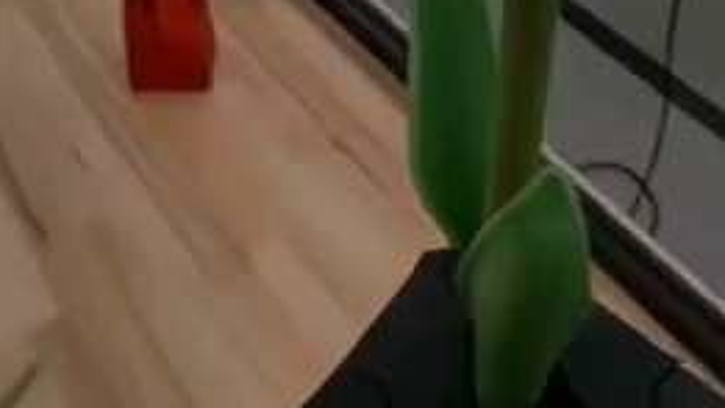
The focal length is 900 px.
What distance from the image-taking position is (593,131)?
1769mm

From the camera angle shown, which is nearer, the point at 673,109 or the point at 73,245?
the point at 73,245

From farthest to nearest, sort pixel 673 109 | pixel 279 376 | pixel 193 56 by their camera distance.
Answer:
pixel 673 109 → pixel 193 56 → pixel 279 376

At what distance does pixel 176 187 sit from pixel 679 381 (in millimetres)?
484

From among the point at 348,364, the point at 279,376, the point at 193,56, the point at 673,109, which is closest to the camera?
the point at 348,364

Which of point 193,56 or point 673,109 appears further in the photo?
point 673,109

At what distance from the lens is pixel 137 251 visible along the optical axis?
50.5 centimetres

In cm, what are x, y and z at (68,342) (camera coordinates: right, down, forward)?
(-14.8, 6.9, 46.7)

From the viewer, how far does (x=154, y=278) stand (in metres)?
0.493

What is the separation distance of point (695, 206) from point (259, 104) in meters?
1.264

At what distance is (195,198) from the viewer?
530mm

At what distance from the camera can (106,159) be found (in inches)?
21.57

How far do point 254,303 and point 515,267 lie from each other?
0.410m

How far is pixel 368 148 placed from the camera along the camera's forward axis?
559 millimetres

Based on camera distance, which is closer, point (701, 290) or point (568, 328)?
point (568, 328)

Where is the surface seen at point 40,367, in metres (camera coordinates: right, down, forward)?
(-0.158, 0.080, 0.458)

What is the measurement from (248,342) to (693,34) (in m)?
1.744

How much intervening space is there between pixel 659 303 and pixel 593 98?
141.4 cm

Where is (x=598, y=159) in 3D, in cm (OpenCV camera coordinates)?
(45.7, -8.6, 172.2)

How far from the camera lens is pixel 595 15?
198.8 cm

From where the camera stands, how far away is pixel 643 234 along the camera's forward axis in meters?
0.496

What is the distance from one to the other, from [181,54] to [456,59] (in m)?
0.492

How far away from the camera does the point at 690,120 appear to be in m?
1.789
